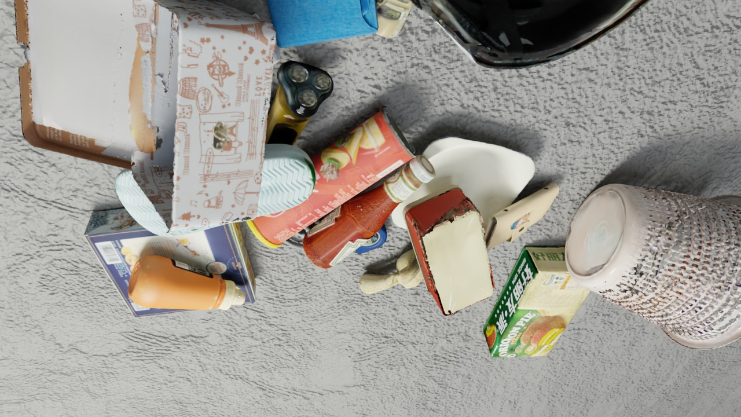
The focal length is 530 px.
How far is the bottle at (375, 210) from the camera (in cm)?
68.2
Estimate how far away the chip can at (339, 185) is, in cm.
64.6
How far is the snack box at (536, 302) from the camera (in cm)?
90.9
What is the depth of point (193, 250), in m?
0.71
